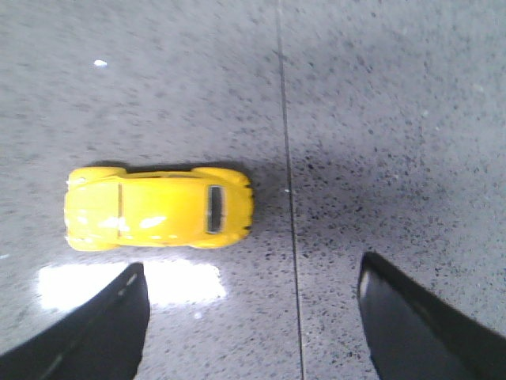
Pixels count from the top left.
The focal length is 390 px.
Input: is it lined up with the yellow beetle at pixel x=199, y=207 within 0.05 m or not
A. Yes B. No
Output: A. Yes
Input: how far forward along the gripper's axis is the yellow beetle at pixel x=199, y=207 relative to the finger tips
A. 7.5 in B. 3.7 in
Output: B. 3.7 in
